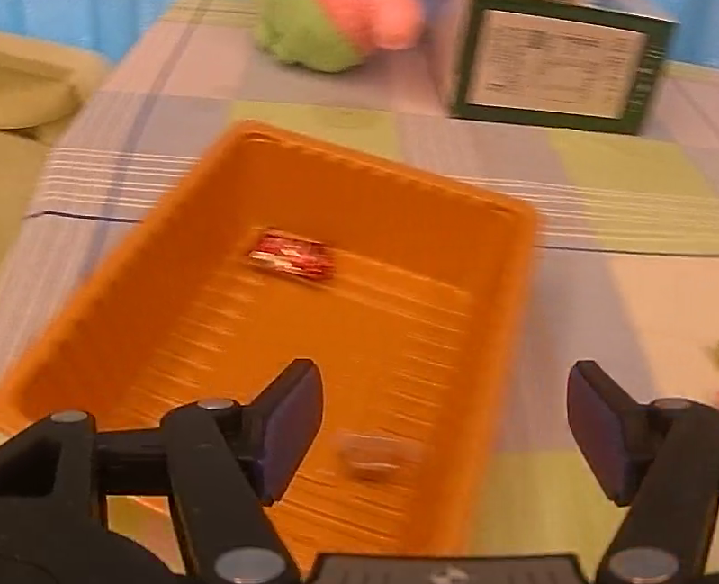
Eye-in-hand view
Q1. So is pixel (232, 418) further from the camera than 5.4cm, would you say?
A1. yep

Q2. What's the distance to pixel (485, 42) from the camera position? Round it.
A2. about 55cm

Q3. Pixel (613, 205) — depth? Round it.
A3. about 53cm

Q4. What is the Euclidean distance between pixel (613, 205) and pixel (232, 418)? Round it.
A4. about 50cm

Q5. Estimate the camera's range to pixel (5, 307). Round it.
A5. about 39cm

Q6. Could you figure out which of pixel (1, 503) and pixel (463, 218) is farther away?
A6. pixel (463, 218)

